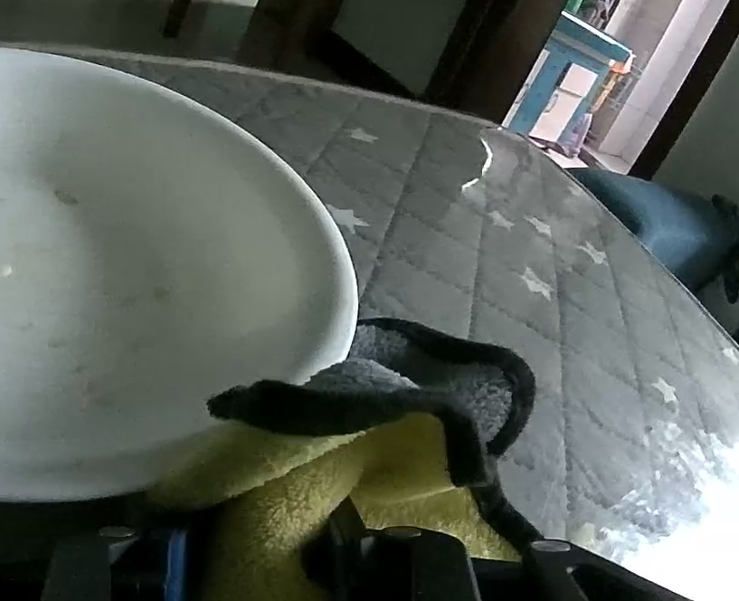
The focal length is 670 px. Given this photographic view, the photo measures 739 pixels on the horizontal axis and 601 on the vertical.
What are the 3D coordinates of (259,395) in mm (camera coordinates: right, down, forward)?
(-20, 18, 122)

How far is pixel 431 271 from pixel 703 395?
21.1 centimetres

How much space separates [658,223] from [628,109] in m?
3.068

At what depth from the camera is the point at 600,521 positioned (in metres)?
0.261

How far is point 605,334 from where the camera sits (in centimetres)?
40.2

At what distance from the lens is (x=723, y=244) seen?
1505mm

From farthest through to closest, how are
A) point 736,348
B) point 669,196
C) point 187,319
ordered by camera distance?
point 669,196 → point 736,348 → point 187,319

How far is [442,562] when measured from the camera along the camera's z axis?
0.090 m

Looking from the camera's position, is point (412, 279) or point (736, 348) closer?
point (412, 279)

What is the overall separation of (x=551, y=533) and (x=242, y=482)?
163 millimetres

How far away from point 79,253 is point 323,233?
9.1 centimetres

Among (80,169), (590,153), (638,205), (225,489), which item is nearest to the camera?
(225,489)

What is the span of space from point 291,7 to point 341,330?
312.3cm

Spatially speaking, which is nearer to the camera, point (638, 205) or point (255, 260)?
point (255, 260)

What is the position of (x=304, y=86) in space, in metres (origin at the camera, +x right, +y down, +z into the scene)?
(-0.047, -0.166, 0.505)

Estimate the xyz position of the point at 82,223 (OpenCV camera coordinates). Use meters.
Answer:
(-0.111, -0.031, 0.247)

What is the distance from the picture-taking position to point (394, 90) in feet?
8.757

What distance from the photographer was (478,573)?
0.308ft

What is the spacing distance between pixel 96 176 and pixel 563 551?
23.9 centimetres

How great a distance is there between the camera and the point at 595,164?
3.763m

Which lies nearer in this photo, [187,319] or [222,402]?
[222,402]

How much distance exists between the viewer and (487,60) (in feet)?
7.719

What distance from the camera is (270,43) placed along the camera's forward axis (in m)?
2.839
